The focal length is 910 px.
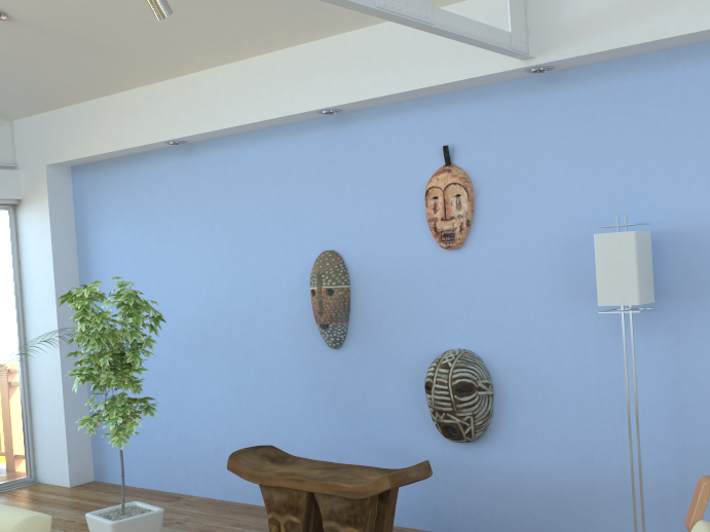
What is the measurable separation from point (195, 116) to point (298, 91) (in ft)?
2.58

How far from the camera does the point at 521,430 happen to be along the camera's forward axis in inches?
169

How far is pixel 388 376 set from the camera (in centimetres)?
476

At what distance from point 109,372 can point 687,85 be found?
2905mm

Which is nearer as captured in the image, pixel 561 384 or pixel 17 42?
pixel 561 384

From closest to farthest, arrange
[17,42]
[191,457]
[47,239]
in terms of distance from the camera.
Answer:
1. [17,42]
2. [191,457]
3. [47,239]

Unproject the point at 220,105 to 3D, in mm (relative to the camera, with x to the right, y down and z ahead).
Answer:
(-757, -904, 5144)

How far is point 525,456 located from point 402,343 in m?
0.86

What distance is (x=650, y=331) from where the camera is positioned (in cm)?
391

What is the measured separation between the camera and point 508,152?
429 cm

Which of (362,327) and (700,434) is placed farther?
(362,327)

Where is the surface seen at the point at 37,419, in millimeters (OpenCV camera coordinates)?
(-2233, 1080, 6374)

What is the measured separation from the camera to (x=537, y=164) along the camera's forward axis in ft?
13.8

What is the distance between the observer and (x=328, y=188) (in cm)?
495

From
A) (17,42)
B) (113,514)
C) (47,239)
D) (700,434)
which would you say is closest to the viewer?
(700,434)

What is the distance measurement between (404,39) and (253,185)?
1.38 m

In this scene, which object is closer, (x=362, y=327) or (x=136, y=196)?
(x=362, y=327)

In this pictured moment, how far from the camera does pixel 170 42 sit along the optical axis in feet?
16.3

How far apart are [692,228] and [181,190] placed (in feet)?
10.2

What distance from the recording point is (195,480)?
5.70 m

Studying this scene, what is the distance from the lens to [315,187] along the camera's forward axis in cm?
500

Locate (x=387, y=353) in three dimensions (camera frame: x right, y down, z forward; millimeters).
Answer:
(172, 460, 4756)

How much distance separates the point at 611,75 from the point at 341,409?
2230mm
